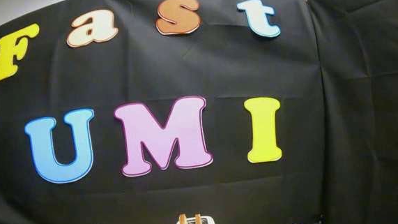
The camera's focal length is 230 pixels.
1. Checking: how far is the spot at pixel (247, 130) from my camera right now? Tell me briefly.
Approximately 34.8 inches.
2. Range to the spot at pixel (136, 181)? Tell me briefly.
Around 30.9 inches.
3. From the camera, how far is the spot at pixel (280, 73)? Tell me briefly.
Depth: 37.8 inches.
